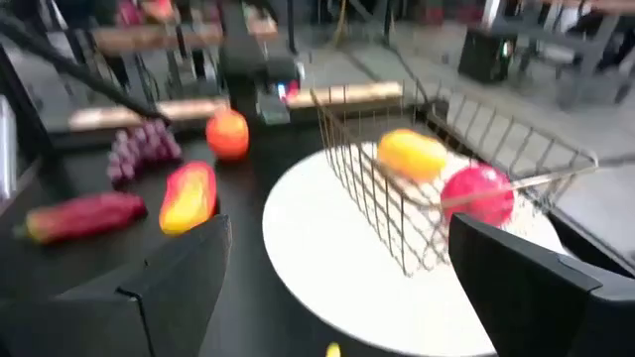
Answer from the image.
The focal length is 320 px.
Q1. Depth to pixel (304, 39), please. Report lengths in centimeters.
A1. 425.7 centimeters

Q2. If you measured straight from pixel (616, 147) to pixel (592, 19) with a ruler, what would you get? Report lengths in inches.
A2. 43.8 inches

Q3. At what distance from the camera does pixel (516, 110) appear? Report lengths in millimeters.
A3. 2644 millimeters

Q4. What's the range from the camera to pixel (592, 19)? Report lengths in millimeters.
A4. 2513 millimeters

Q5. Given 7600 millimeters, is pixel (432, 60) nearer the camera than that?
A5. Yes

